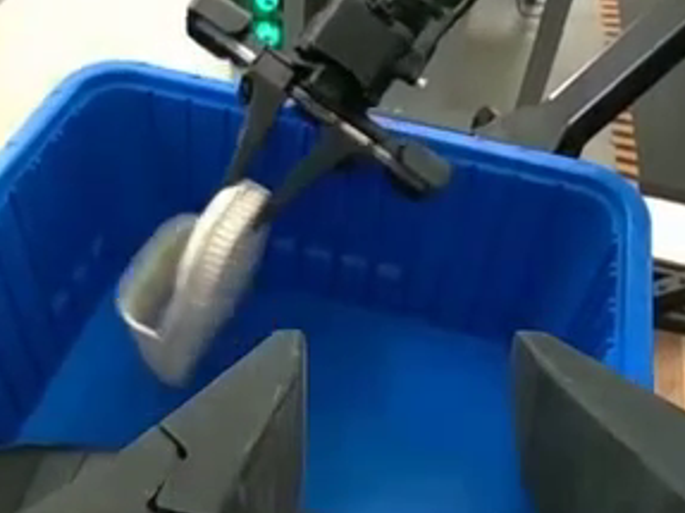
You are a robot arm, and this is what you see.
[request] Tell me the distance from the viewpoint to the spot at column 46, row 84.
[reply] 90.8 inches
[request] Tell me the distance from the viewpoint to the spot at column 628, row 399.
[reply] 3.2 inches
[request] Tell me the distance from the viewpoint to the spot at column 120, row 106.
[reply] 23.9 inches
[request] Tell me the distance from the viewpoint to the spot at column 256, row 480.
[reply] 2.9 inches
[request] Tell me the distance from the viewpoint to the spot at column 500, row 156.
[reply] 22.2 inches
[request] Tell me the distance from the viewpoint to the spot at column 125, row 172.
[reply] 25.3 inches
